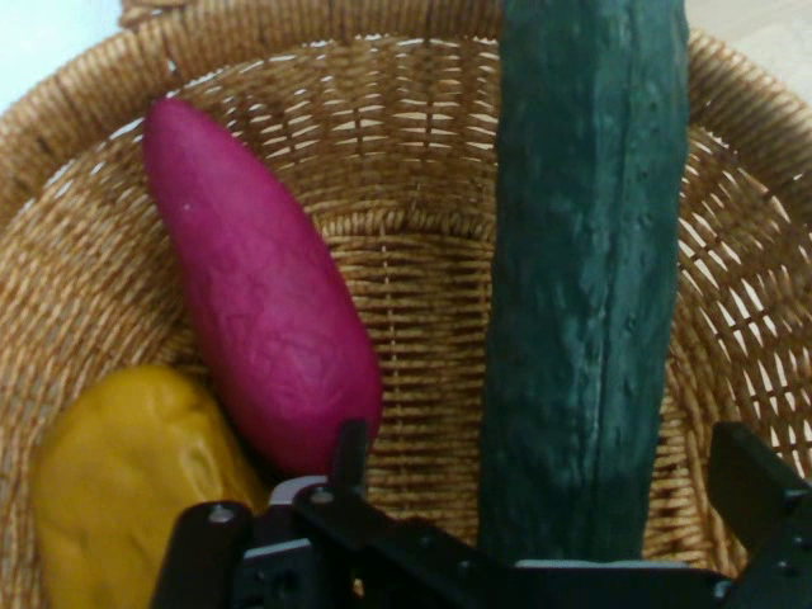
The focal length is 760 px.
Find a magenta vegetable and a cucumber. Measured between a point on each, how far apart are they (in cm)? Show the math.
Magenta vegetable: at (288, 352), depth ≈ 20.3 cm
Cucumber: at (593, 126), depth ≈ 15.4 cm
Offset across the image ≈ 8.4 cm
Depth offset = 20.3 - 15.4 = 4.9 cm
Total distance = √(offset across the image² + depth offset²) = √(8.4² + 4.9²) = 9.7 cm
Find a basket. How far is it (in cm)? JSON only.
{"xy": [368, 100], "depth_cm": 23.6}
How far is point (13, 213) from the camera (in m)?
0.213
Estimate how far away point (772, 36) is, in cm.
27.8
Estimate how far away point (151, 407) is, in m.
0.202
